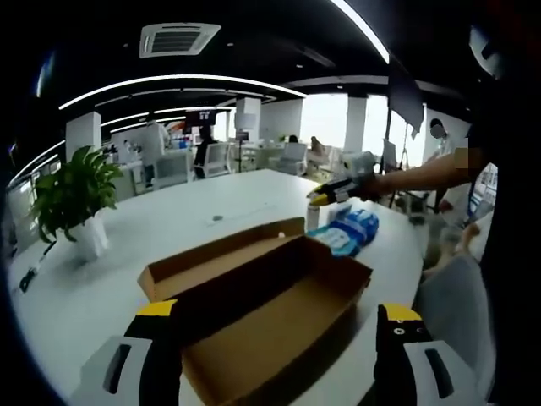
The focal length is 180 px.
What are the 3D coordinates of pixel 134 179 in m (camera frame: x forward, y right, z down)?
(2.404, -2.653, -0.797)

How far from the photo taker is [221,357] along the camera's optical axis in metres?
0.198

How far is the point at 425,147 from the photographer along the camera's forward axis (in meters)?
2.602

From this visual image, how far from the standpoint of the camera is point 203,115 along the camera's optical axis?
252.8 cm

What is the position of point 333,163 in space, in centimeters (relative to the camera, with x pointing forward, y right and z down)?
(434.8, 138.9, -155.3)

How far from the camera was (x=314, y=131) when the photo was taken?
4556 millimetres

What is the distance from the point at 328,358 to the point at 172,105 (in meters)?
7.052

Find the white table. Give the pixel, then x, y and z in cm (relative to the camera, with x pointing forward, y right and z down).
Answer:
(169, 220), at (55.9, -39.9, -1.1)

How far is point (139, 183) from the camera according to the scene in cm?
267.2

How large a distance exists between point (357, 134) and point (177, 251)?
182.05 inches

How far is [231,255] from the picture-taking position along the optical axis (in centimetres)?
36.2

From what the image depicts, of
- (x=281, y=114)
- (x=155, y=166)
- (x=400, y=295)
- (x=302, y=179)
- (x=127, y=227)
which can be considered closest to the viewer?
(x=400, y=295)

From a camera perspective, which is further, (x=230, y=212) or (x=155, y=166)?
(x=155, y=166)

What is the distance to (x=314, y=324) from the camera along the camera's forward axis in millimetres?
265

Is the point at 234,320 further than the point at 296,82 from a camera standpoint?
No

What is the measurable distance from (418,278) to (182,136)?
260.17 inches

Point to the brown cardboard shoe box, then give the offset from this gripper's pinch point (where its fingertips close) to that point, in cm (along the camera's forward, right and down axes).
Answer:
(270, 317), offset (15.1, -1.3, 11.0)

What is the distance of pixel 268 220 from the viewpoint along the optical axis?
0.596 m

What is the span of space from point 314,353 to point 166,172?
7.053 ft
